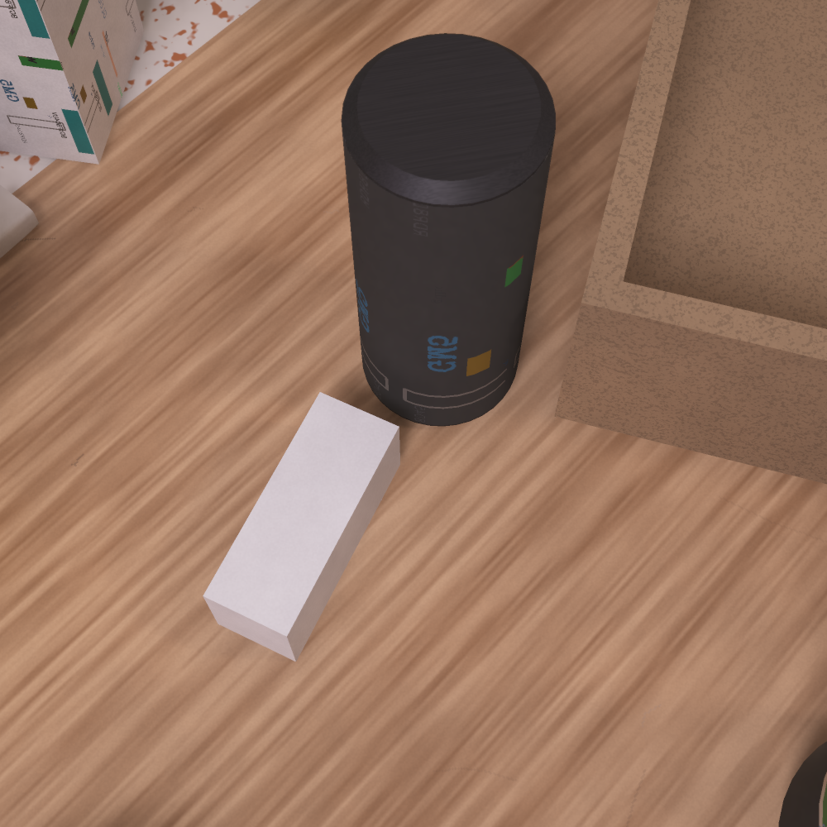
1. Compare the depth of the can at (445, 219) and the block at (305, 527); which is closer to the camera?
The can.
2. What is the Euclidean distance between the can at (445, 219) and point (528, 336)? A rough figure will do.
Approx. 13 centimetres.
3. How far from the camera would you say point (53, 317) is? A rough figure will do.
Approx. 43 centimetres.
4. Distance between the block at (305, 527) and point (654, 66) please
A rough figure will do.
Approx. 18 centimetres.
